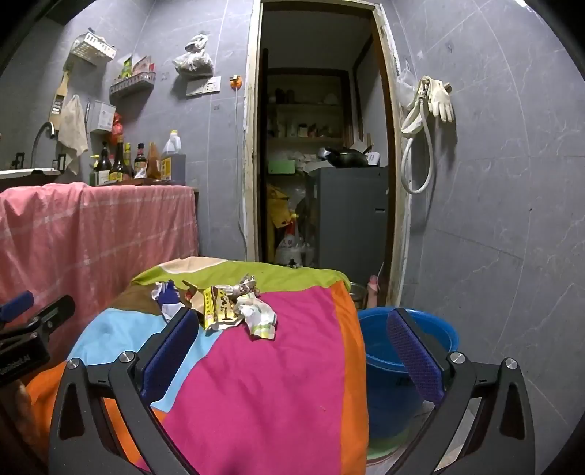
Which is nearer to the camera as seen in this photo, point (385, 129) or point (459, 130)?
point (459, 130)

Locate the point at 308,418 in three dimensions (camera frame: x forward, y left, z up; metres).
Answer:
(0.178, -0.019, -0.179)

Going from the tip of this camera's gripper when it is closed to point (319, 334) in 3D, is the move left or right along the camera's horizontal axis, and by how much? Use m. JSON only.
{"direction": "right", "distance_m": 0.040}

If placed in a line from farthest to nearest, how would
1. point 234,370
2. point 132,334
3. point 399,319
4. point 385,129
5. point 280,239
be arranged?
1. point 280,239
2. point 385,129
3. point 132,334
4. point 234,370
5. point 399,319

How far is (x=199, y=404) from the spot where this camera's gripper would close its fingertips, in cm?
15.2

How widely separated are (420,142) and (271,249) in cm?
140.6

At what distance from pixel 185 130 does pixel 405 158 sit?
0.954 meters

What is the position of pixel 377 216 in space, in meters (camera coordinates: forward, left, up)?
(1.324, -0.544, 0.169)

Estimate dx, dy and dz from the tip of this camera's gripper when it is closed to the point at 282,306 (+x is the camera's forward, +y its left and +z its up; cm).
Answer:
(24.8, 1.5, -7.2)

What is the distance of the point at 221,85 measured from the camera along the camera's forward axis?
2.628ft

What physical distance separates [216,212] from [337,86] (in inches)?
78.52

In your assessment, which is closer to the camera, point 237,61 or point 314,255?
point 237,61

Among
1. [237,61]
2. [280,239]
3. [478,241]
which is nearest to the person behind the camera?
[478,241]

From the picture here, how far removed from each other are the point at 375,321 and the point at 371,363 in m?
0.217

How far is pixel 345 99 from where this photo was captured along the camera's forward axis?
6.221 feet

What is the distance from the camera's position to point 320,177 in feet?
4.111

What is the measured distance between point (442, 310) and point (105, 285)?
1.142 m

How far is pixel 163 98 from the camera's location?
2.622 ft

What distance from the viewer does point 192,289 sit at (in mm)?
373

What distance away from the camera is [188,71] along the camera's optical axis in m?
0.715

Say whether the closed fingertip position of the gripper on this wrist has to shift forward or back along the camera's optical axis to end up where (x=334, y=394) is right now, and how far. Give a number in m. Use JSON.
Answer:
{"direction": "forward", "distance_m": 0.082}

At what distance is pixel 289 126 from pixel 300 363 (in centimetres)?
219.9

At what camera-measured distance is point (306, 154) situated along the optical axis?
2094 millimetres

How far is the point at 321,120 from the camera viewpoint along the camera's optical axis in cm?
201.3

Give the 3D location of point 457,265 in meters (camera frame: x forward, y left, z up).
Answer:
(0.695, -0.651, -0.087)

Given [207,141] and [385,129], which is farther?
[385,129]

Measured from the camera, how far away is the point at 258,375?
22.5cm
